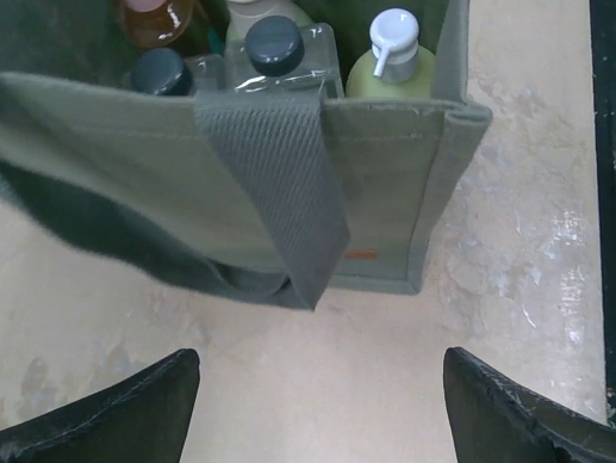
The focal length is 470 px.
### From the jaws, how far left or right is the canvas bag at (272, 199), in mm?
left: 18 mm

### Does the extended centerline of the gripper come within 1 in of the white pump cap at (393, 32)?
no

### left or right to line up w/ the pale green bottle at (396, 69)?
right

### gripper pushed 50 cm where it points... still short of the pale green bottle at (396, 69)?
no

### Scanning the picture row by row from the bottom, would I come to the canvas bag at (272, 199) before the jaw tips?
no

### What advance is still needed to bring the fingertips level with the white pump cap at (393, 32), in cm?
about 22.7 cm

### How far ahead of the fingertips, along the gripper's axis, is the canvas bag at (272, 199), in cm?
about 5.4 cm

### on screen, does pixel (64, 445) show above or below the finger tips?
below

